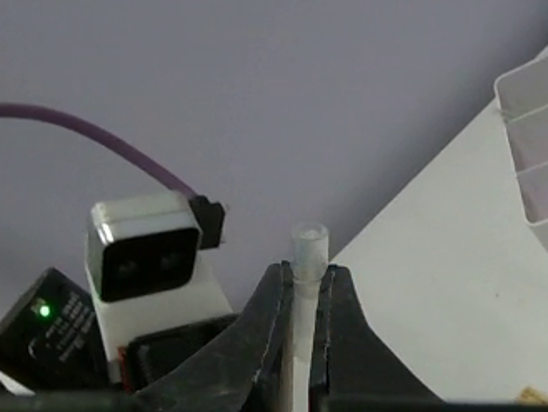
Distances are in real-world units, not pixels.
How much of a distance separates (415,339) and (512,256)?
0.12 meters

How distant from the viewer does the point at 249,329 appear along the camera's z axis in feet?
0.34

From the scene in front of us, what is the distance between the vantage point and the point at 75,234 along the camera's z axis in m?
0.77

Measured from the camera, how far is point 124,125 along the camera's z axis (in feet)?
2.49

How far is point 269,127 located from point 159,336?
0.56m

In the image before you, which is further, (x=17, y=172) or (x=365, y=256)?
(x=365, y=256)

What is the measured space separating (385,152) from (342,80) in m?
0.12

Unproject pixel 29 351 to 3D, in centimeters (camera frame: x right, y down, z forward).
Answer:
(-11.6, 6.9, 32.3)

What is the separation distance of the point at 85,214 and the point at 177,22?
0.791 ft

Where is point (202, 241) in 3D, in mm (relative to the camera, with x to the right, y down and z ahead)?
(-31, 15, 292)

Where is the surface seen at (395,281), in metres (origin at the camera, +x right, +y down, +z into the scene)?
(0.135, 0.083, 0.718)

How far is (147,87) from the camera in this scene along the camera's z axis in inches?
29.81

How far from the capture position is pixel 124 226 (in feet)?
0.88

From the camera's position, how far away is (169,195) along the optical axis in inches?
11.35

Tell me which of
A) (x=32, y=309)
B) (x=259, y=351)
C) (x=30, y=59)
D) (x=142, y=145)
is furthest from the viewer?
(x=142, y=145)

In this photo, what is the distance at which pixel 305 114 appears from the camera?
2.723 ft

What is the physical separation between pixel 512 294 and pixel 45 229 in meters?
0.51

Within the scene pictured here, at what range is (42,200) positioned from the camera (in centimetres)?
74.7

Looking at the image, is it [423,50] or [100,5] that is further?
[423,50]

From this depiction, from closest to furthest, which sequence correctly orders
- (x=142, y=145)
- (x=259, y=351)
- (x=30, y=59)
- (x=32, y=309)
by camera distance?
(x=259, y=351)
(x=32, y=309)
(x=30, y=59)
(x=142, y=145)

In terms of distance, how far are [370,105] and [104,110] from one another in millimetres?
336

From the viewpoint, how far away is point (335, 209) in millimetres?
875

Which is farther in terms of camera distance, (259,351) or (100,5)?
(100,5)
